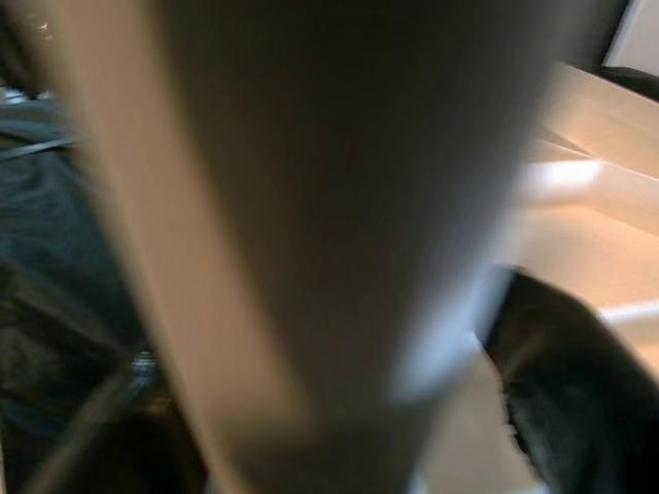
please estimate depth for pixel 295,200
Use mm.
The camera is 73 mm from pixel 295,200.
How far away does pixel 336,76 sit from the point where this was shot? Use mm.
68 mm or so.
Could you estimate how far pixel 222,186 is from the camera? Use mm.
Somewhere near 77 mm.
How far from pixel 409,59 is pixel 336,76? Use mm.
I'd say 12 mm.
Estimate, in the real 3D scene, the distance from pixel 227,198 to pixel 295,200. Use mm.
Estimated: 14 mm.
